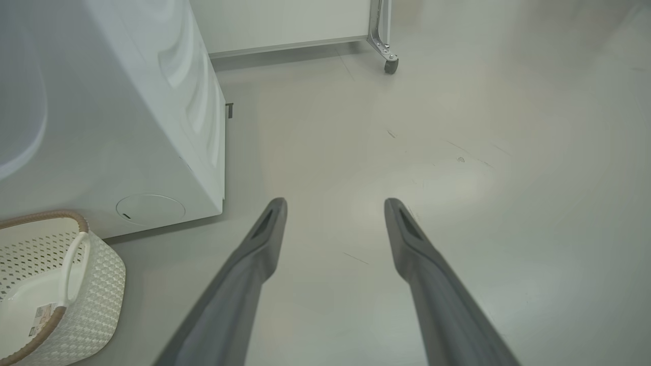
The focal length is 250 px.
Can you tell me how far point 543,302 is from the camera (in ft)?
1.399

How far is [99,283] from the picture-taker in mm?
374

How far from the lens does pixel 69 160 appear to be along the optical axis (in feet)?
1.083

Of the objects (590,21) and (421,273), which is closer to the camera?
(421,273)

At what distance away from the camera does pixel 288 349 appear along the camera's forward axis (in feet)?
1.287

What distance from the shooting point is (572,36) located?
46.46 inches

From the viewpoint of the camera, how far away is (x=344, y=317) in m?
0.421

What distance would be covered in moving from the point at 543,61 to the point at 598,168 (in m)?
0.621

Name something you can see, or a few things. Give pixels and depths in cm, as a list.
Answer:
- basket (96,275): 36.9 cm

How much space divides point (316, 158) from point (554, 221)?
56.1cm

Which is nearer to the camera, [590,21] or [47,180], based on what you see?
[47,180]

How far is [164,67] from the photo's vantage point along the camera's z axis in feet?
1.189

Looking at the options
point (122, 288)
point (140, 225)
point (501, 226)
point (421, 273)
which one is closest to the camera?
point (421, 273)

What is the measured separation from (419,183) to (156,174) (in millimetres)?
542

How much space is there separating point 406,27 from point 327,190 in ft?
3.491

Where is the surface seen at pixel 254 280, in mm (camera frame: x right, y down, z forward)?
(-21, 29, 73)

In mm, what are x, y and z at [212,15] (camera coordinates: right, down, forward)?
(-356, -531, 778)

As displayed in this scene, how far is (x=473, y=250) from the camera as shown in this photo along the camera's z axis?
49.4 centimetres
